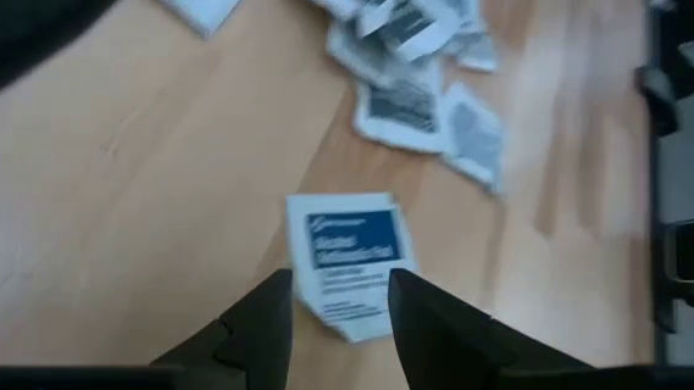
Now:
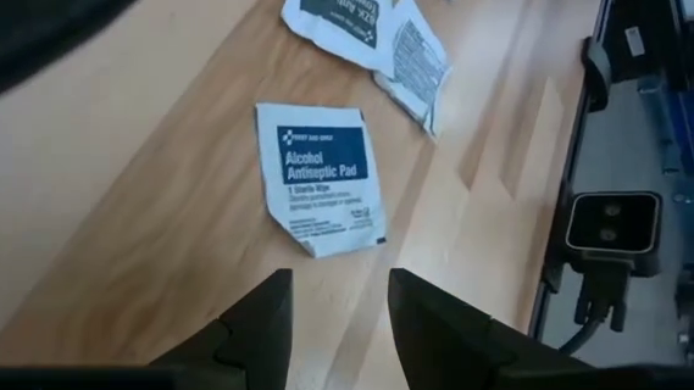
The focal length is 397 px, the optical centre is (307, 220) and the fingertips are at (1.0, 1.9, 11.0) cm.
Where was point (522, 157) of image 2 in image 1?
[599, 198]
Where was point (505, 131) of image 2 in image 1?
[574, 176]
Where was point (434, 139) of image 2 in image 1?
[505, 199]
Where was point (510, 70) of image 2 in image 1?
[565, 116]
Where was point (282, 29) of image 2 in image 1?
[356, 137]
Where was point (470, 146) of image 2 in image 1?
[541, 199]
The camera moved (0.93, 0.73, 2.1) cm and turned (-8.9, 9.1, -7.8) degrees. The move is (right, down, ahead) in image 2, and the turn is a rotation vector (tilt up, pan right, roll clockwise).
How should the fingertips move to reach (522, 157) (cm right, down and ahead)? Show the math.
Same point in image 1: (599, 198)
Lens distortion: small
Without the rotation = (599, 198) rotated by (8.9, -9.1, 7.8) degrees = (519, 173)
Parallax in y = 173 - 157 = 16 px
Pixels from centre = 173 - 220 = -47 px
Depth = (focal length * move down - pixels from centre * move ahead) / parallax = (397 * 0.73 - (-47) * 2.1) / 16 = (289.81 - (-98.7)) / 16 = 388.51 / 16 = 24.3 cm
Right of the camera = (x - centre x) * depth / focal length = (522 - 307) * 24.3 / 397 = 13.2 cm
Down from the camera = (y - centre y) * depth / focal length = (157 - 220) * 24.3 / 397 = -3.9 cm
From the fingertips = (right, down, depth) - fingertips = (13.2, -3.9, 24.3) - (1.0, 1.9, 11.0) = (12.2, -5.8, 13.3) cm
Between the fingers? no
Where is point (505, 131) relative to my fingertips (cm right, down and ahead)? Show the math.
Same point in image 1: (574, 176)
Lens distortion: small, but the point shifts too little to triangulate reliably
Depth ~ 22.4 cm
Right of the camera ~ 11.3 cm
Down from the camera ~ -5.1 cm
From the fingertips = (right, down, depth) - fingertips = (11.3, -5.1, 22.4) - (1.0, 1.9, 11.0) = (10.3, -7.0, 11.4) cm
Between the fingers? no
